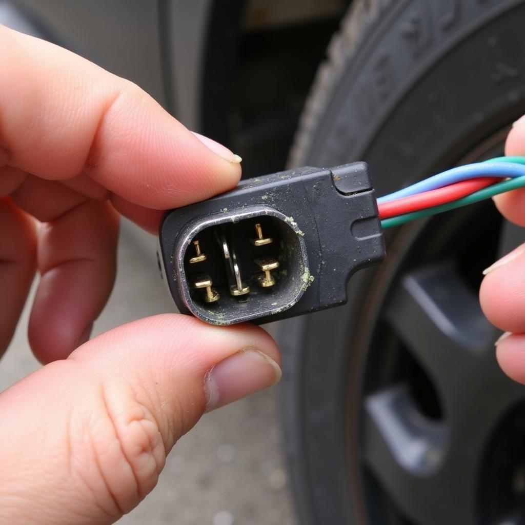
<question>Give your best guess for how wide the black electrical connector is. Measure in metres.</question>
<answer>Around 0.029 m</answer>
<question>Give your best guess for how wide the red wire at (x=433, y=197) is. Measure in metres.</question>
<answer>Around 0.003 m</answer>
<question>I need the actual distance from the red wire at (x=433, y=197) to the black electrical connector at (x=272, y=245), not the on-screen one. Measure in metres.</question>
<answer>Around 0.035 m</answer>
